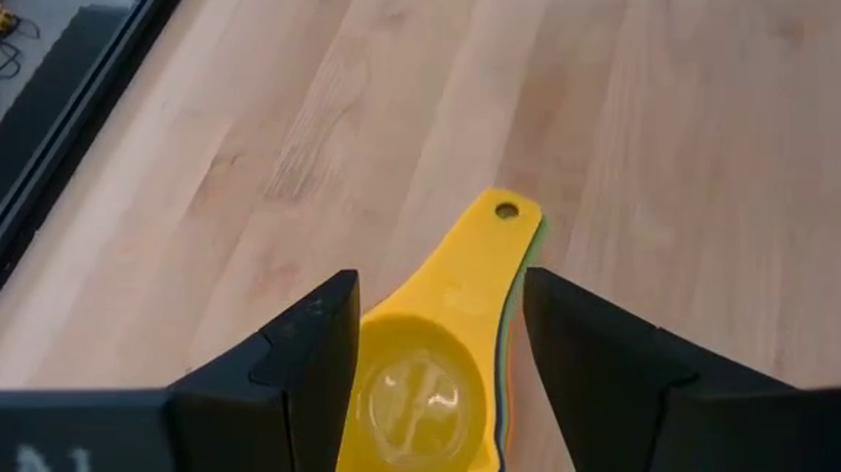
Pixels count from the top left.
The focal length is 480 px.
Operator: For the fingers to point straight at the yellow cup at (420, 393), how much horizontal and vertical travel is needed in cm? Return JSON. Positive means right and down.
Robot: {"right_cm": -0.3, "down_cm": 7.7}
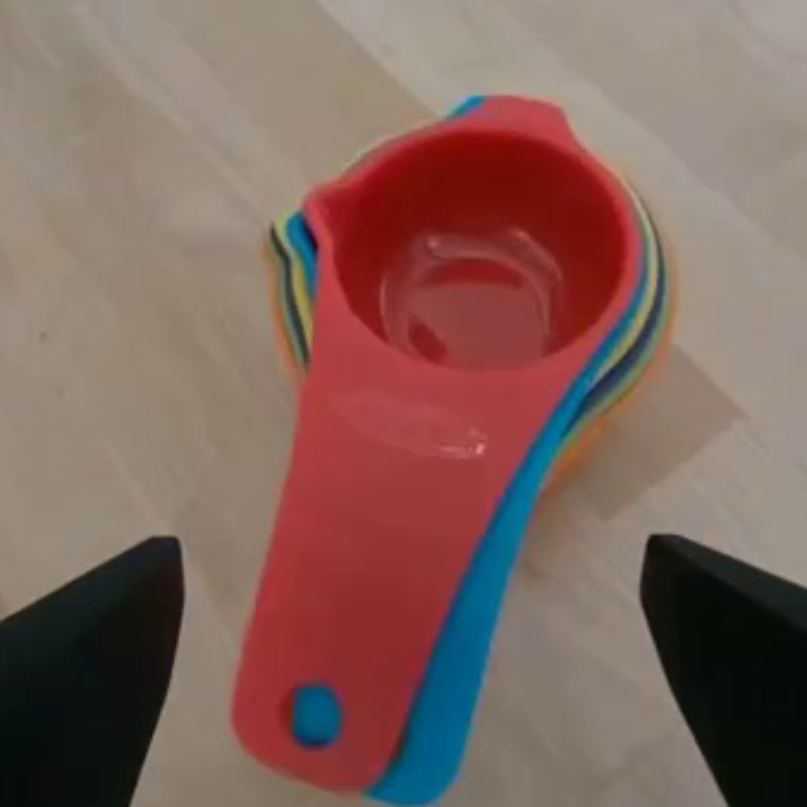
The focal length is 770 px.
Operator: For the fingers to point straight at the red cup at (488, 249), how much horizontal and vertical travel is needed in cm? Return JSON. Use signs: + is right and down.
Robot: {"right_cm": 2.3, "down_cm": -3.4}
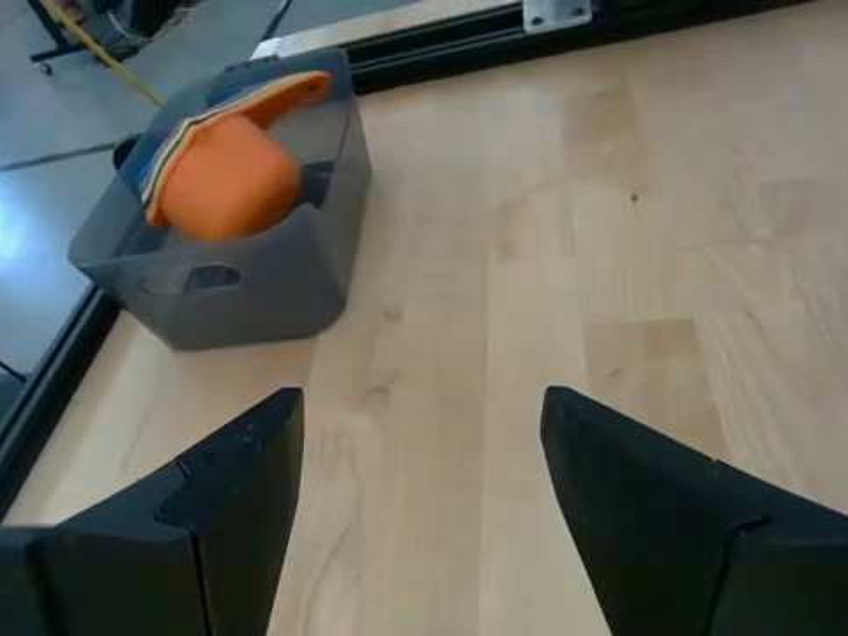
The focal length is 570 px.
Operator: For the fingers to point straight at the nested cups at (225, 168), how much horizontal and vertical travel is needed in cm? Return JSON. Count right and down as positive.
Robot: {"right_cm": -9.4, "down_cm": -2.7}
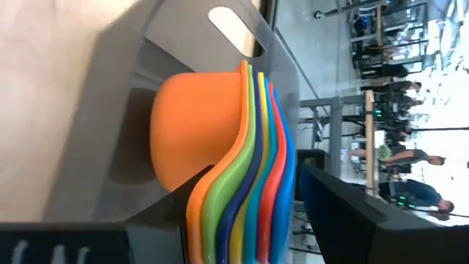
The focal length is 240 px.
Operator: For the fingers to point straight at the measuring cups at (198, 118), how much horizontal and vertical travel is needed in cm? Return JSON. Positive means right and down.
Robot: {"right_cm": -2.9, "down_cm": -2.0}
